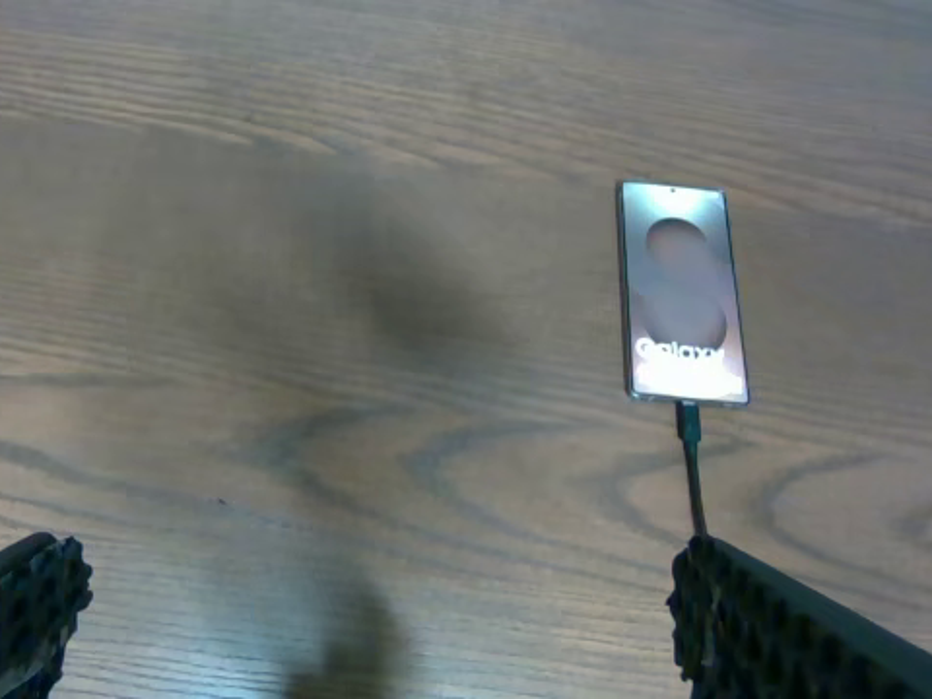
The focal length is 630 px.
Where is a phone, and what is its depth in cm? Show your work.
Location: (678, 274)
Endpoints: (621, 296), (736, 290)
Apparent size = √((736 − 621)² + (296 − 290)²) = 115 px
True size ≈ 8.2 cm
Distance = focal length × true size / apparent size = 630 × 8.2 / 115 = 44.9 cm
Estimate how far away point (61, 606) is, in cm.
9.6
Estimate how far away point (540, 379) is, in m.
0.400
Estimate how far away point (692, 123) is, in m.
0.483
